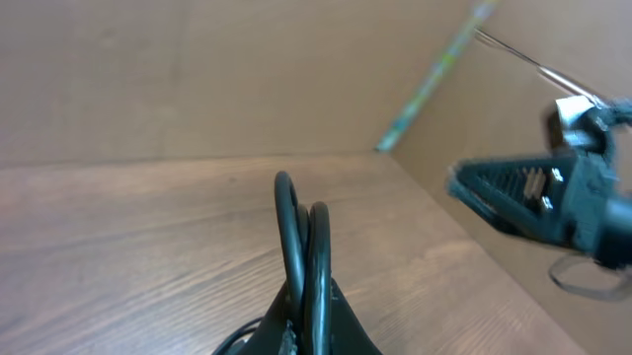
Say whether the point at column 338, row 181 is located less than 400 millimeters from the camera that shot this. No
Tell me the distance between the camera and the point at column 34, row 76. 430 millimeters
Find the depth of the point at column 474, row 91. 883 millimeters
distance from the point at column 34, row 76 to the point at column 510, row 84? 965 millimeters
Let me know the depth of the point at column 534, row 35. 763 millimeters
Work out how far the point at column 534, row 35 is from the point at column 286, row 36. 607 millimeters
